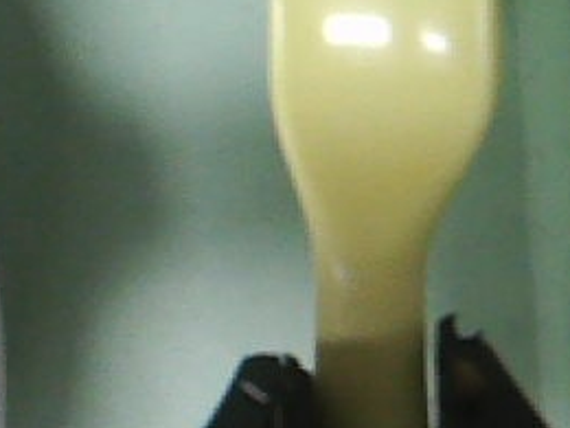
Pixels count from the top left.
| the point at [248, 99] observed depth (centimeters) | 16.0 |
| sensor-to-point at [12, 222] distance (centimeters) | 16.9 |
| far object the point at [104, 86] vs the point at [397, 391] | point at [104, 86] |
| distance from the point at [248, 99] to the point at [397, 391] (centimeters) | 6.3 |
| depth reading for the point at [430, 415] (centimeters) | 11.2 |
